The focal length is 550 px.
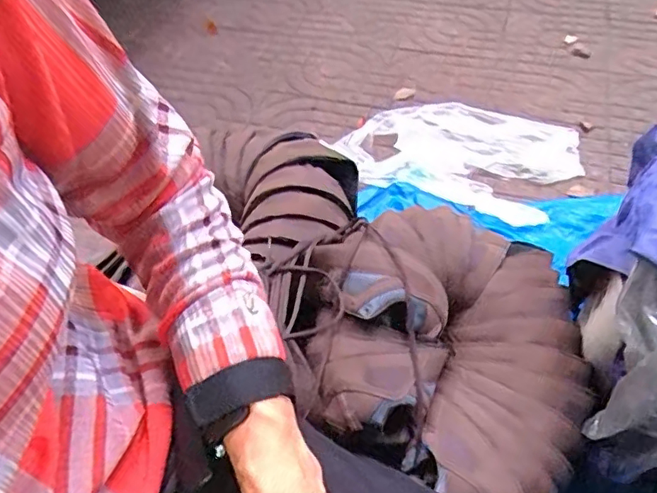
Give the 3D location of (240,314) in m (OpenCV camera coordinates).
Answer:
(-0.048, 0.037, 0.299)

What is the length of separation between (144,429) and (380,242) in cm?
38.9

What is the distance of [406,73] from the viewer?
4.374ft

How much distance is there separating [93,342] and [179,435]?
0.082 m

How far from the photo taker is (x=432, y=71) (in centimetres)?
133.3

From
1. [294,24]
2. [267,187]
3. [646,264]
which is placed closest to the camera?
[646,264]

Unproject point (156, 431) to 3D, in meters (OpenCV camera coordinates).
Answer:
(-0.103, 0.111, 0.327)

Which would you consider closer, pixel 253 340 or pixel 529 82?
pixel 253 340

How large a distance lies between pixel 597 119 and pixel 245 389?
117.0 cm

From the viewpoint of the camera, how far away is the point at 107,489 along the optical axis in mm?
302

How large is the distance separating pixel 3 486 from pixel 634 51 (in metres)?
1.588

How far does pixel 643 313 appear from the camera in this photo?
534 mm

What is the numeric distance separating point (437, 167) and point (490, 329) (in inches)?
18.60

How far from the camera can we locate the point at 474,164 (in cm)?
108.3

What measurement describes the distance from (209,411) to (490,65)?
4.158 ft

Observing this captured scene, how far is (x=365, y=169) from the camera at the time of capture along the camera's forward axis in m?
1.033

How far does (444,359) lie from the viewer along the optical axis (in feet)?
2.155

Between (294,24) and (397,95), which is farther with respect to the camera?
(294,24)

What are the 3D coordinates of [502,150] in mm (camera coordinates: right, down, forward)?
(344, -190, 1080)

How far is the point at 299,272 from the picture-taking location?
2.168 feet

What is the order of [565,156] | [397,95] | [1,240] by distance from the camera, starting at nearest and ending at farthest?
[1,240] < [565,156] < [397,95]

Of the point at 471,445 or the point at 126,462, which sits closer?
the point at 126,462

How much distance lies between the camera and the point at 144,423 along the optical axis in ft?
1.082
